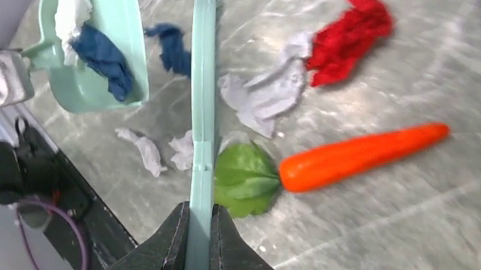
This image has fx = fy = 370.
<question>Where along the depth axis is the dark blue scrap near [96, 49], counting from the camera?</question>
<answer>355 mm, roughly.</answer>
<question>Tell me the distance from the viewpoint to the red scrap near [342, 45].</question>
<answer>Roughly 398 mm from the viewpoint.</answer>
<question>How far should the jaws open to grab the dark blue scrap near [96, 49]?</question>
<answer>Just about 30 mm.</answer>
